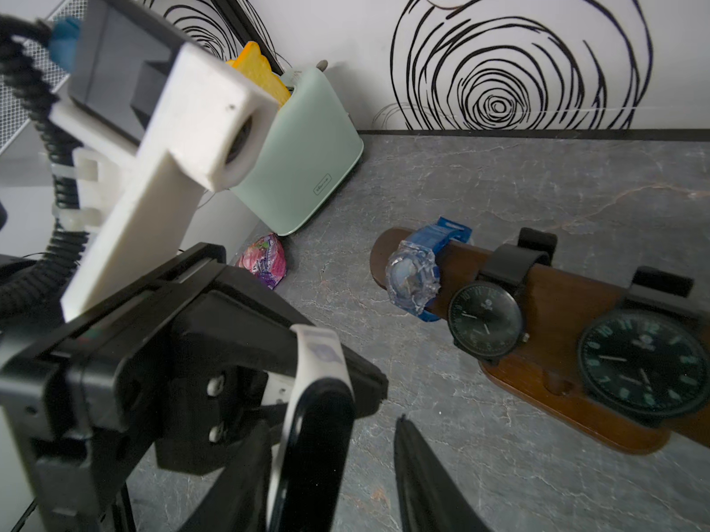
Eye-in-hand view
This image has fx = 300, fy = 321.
**what is distance of the spot at pixel (x=298, y=103) to the camera
[A] 0.132 metres
[B] 0.239 metres
[C] 0.434 metres**
[C]

**What is the depth value of the spot at pixel (x=266, y=385)?
[A] 0.137 metres
[B] 0.226 metres
[C] 0.373 metres**
[A]

**I'd like the distance from the camera to the spot at pixel (x=435, y=50).
[A] 1.324 metres
[B] 0.749 metres
[C] 0.424 metres**
[C]

**I'd like to know which is nearer the camera: the spot at pixel (x=297, y=355) or the spot at pixel (x=212, y=511).
[A] the spot at pixel (x=297, y=355)
[B] the spot at pixel (x=212, y=511)**
[B]

